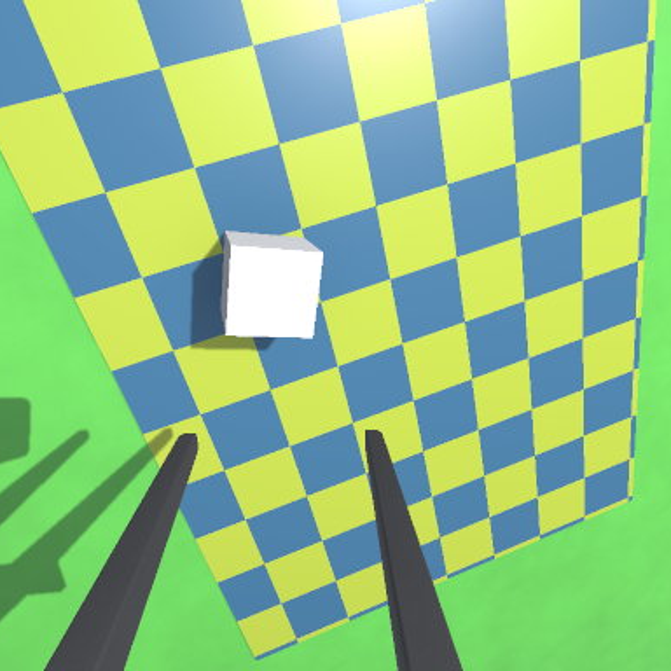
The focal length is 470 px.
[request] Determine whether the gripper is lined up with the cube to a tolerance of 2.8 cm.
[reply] yep
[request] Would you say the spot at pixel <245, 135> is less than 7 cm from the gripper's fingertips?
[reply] nope
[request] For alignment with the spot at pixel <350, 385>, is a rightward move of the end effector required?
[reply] yep
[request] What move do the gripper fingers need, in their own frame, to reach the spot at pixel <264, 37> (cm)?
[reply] left 1.3, up 10.7, forward 14.4
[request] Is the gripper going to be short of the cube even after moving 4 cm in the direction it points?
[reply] yep
